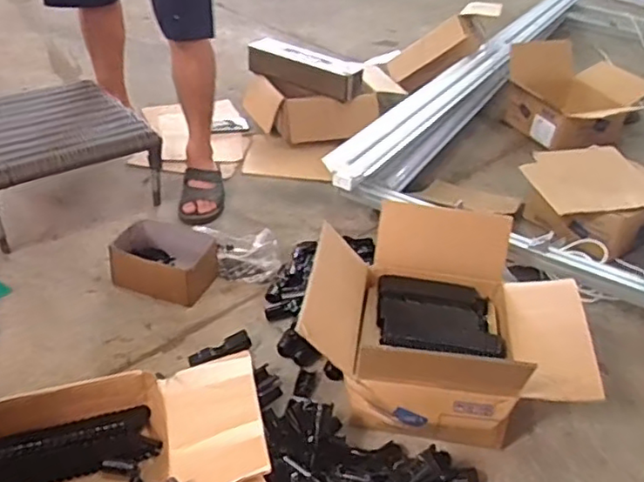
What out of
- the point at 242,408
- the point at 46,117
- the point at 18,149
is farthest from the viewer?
the point at 46,117

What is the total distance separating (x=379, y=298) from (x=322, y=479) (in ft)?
1.451

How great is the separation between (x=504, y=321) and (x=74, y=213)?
1.028m

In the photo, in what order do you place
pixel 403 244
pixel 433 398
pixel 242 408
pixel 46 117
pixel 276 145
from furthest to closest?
1. pixel 276 145
2. pixel 46 117
3. pixel 403 244
4. pixel 433 398
5. pixel 242 408

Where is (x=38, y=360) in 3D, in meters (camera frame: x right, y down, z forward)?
(-0.513, 0.218, 1.149)

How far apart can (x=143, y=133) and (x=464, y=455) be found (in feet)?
3.217

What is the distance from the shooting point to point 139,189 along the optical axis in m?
1.630

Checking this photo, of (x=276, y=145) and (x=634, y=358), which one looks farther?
(x=276, y=145)

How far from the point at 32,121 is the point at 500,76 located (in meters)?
1.398

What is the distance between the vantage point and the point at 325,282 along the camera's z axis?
41.91 inches

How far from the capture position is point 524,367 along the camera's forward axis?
0.893 metres

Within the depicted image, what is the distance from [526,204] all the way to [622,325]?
416 millimetres

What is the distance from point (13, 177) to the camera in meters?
1.311

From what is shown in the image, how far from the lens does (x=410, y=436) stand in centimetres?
107.1

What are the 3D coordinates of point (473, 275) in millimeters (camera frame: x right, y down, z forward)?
(305, 69, 1238)

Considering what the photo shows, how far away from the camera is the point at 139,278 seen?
4.280 feet

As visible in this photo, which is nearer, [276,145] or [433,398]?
[433,398]

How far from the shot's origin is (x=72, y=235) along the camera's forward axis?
1461mm

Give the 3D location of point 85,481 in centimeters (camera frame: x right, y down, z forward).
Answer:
(-35.8, 36.6, 95.8)

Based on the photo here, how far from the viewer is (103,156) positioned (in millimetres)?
1451

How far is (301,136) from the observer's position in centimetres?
187.2

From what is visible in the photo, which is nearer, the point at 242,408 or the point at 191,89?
the point at 242,408

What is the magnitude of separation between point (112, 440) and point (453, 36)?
1595 mm
